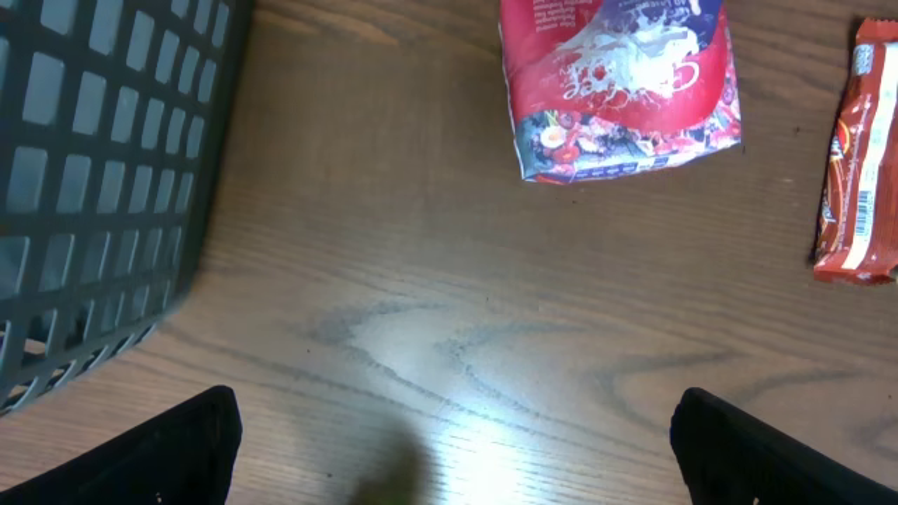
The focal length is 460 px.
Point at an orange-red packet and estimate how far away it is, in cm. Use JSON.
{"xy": [859, 209], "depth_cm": 30.9}
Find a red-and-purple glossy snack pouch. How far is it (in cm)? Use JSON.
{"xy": [622, 70], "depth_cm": 26.2}
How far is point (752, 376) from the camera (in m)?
0.330
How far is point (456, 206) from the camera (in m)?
0.335
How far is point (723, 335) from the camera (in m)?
0.329
